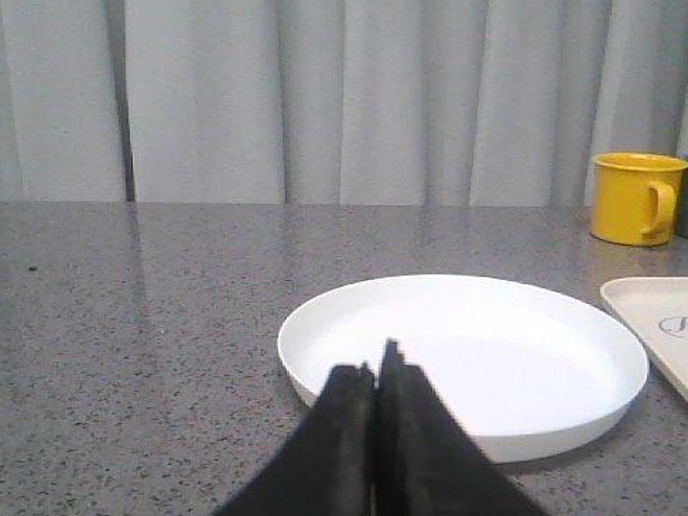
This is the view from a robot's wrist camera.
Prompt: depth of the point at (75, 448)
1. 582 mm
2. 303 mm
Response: 2

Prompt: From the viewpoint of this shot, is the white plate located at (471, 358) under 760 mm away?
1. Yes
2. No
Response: 1

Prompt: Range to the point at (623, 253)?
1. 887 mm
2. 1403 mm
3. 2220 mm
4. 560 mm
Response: 4

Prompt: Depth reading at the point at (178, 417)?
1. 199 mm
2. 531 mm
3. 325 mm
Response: 3

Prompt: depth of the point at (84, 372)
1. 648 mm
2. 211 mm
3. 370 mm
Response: 3

